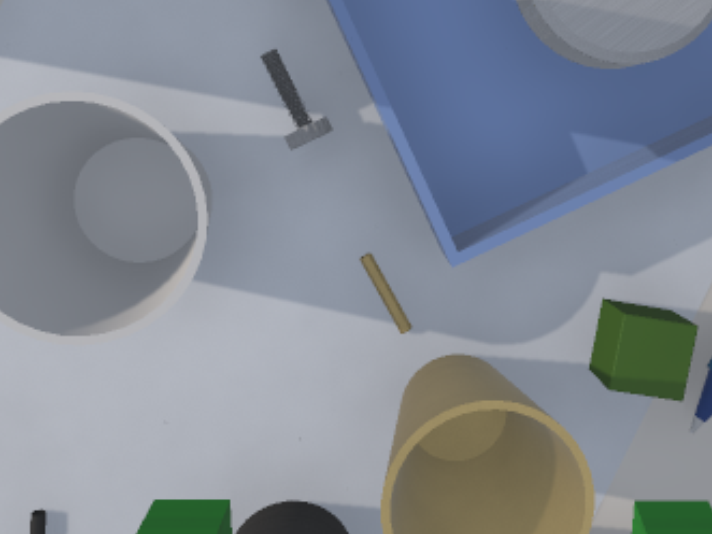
What is the up/down distance the TCP must travel in the tool frame to align with the bolt located at x=293, y=104, in mm? 35 up
To grab the cup located at x=482, y=489, do I steer left or right? right
Estimate how much forward motion is left before the fingertips draw even with the cup located at x=482, y=489. I need it in mm. Just the number. 182
would 350 mm of forward travel leave the gripper short of the bolt located at x=293, y=104 No.
How far left/right must the TCP travel to sit in line with the bolt located at x=293, y=104, in mm? 58 to the left
how far away is the cube located at x=642, y=349 from the camera in this shot
I need it in mm. Just the number. 344
How far apart sideways are the gripper tips and the cube located at x=642, y=349, and in what direction, in mm? 83 to the right
